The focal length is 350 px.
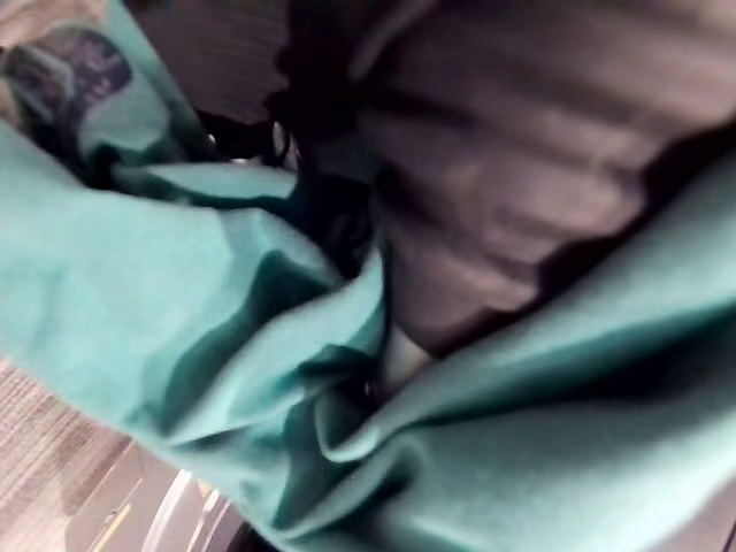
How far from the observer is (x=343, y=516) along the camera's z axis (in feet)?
0.227

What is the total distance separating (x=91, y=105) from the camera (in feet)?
0.248

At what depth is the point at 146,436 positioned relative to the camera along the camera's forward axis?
74 mm

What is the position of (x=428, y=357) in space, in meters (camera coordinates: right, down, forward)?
(0.010, 0.014, 0.069)

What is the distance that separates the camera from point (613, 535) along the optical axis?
0.167 ft

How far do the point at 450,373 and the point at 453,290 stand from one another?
14mm

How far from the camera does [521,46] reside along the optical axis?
4.6cm

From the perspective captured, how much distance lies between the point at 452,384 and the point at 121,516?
23.92 inches

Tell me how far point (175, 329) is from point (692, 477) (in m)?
0.089

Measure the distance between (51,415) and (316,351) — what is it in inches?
25.50

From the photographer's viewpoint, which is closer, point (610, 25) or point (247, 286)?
point (610, 25)

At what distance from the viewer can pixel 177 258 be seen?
0.218 feet

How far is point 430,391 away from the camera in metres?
0.062

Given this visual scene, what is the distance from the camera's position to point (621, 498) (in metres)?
0.050

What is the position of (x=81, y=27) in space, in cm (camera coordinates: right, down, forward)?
(-6.5, -5.7, 7.4)

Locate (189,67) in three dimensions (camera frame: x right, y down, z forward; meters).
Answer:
(-0.057, -0.066, 0.104)

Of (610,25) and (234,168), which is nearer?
(610,25)

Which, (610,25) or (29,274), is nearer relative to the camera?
(610,25)

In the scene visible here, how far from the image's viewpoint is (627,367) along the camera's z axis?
0.182 feet

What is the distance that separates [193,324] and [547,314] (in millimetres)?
66

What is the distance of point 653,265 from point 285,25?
0.297 ft
